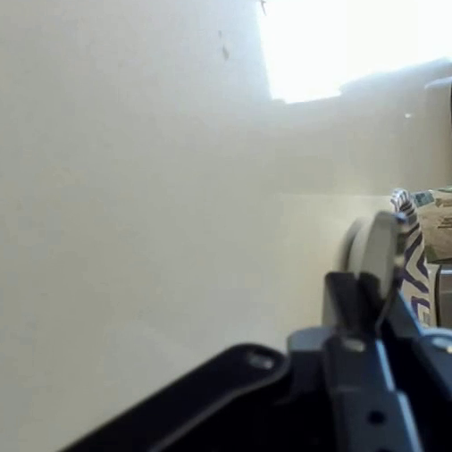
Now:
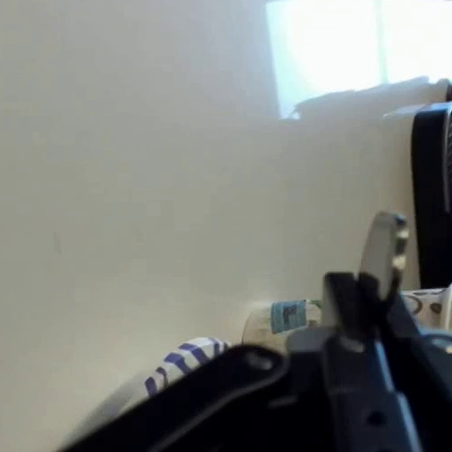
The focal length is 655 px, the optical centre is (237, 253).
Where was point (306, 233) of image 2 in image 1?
[409, 159]
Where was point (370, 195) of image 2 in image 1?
[434, 141]
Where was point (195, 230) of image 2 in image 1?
[371, 141]
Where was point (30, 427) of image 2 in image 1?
[334, 230]
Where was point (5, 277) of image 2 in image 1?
[324, 147]
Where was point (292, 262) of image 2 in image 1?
[404, 177]
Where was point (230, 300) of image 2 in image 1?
[384, 191]
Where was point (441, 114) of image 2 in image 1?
out of view
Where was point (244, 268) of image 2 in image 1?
[388, 173]
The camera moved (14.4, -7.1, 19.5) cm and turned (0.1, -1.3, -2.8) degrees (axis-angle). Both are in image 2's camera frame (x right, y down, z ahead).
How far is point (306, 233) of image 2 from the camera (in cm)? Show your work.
In image 1: (409, 159)
Lens distortion: small
With the camera's turn undone = (409, 159) rotated by (-0.1, 1.3, 2.8) degrees = (429, 169)
Parallax in x = 429 - 306 = 123 px
Pixels from centre = 429 - 237 = 192 px
Depth = (focal length * move right - pixels from centre * move ahead) / parallax = (655 * 14.4 - 192 * 19.5) / 123 = (9432 - 3744) / 123 = 5688 / 123 = 46.2 cm
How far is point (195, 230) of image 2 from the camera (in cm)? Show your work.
In image 1: (371, 141)
Lens distortion: small
With the camera's turn undone = (371, 141) rotated by (-0.1, 1.3, 2.8) degrees = (392, 149)
Parallax in x = 392 - 195 = 197 px
Pixels from centre = 392 - 237 = 155 px
Depth = (focal length * move right - pixels from centre * move ahead) / parallax = (655 * 14.4 - 155 * 19.5) / 197 = (9432 - 3022.5) / 197 = 6409.5 / 197 = 32.5 cm
